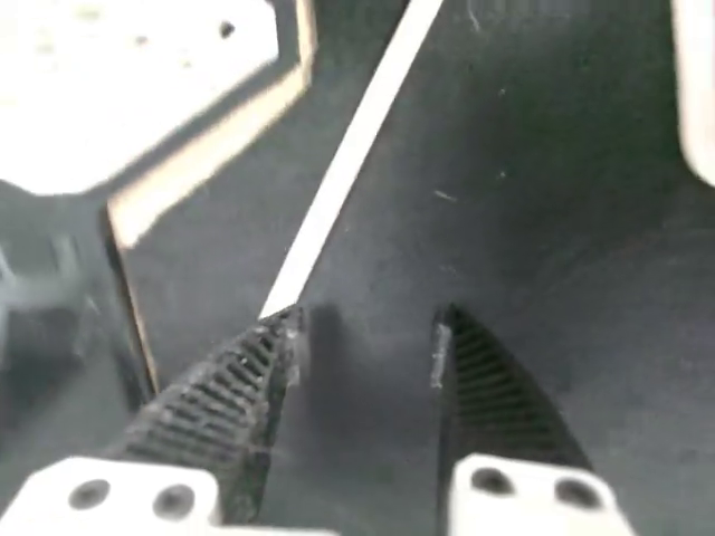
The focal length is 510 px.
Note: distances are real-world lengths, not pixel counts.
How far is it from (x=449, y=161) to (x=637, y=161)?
4.5 cm

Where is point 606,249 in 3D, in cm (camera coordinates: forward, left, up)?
(13.5, -6.7, 0.3)

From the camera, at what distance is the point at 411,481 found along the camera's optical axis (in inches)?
6.92

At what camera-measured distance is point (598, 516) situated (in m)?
0.073

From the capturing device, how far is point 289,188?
0.145 m

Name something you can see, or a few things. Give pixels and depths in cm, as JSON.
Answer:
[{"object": "black cloth", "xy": [536, 201], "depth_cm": 13.4}]

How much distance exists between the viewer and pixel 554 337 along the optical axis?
14.1 centimetres

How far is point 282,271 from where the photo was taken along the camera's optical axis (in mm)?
158

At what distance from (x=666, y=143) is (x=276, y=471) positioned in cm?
16.0

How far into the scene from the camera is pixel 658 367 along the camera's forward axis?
14.2cm

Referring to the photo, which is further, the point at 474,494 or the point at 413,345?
the point at 413,345

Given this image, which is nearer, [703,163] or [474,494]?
[474,494]

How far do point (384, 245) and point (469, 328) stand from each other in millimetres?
35

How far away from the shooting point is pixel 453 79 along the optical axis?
0.126 meters

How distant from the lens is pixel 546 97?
12.7cm

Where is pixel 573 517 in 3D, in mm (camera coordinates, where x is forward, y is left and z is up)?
(73, -32, -37)

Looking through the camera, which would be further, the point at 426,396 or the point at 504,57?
the point at 426,396

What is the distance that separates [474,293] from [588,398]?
0.149 ft
